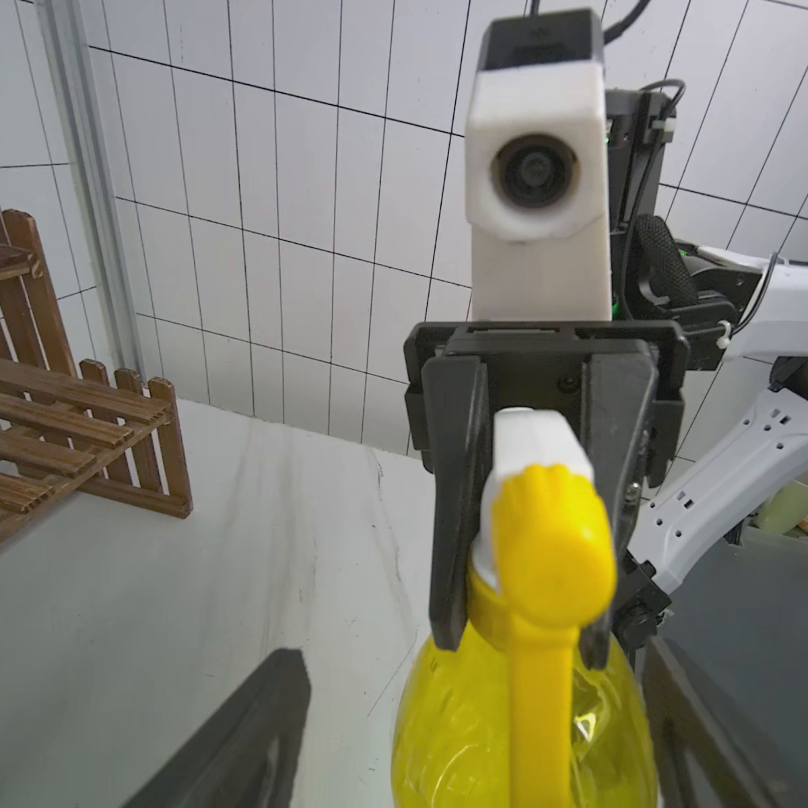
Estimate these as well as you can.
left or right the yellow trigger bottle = Right.
